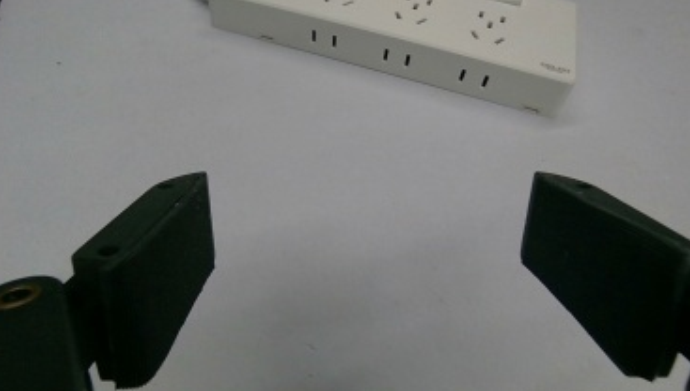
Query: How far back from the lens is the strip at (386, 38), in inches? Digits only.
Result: 8.7
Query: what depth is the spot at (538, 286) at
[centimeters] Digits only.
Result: 16.4
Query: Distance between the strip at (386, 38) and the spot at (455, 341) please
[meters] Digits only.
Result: 0.157
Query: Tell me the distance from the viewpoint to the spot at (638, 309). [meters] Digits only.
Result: 0.075
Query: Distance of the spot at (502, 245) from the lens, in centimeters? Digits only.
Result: 17.5
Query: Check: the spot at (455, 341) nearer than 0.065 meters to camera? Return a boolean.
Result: False
